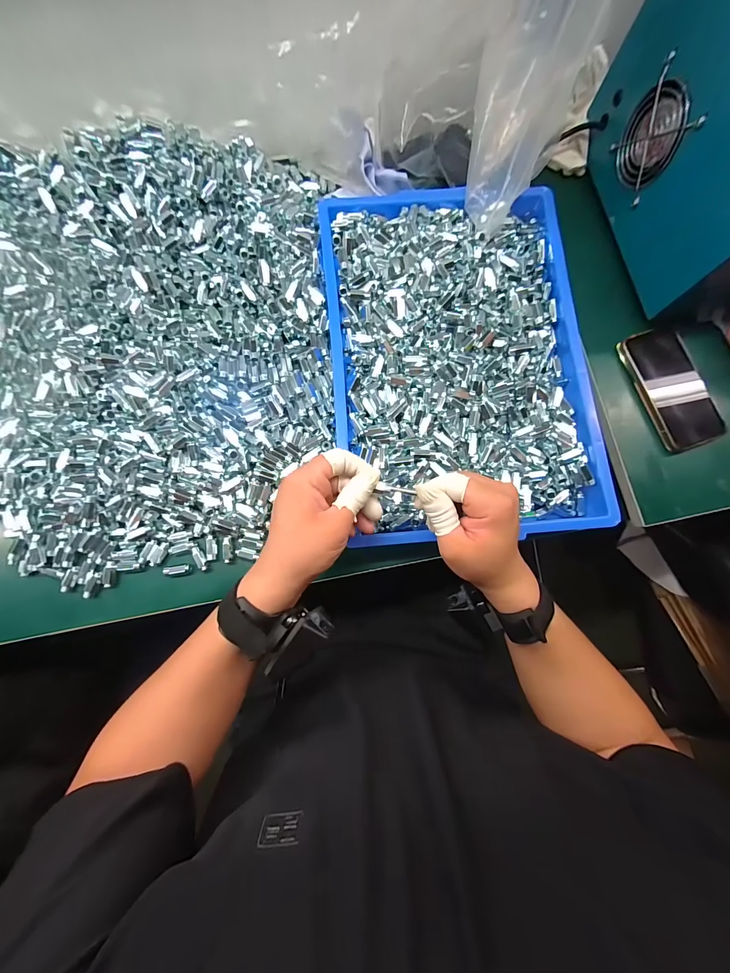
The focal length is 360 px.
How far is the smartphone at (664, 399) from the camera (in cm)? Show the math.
Edges: (643, 332), (699, 446)
True size across the line of sight ≈ 15.6 cm
Size in the image = sqrt((699 - 643)^2 + (446 - 332)^2) = 127 px
Depth = focal length * true size / size in the image = 360 * 15.6 / 127 = 44.2 cm
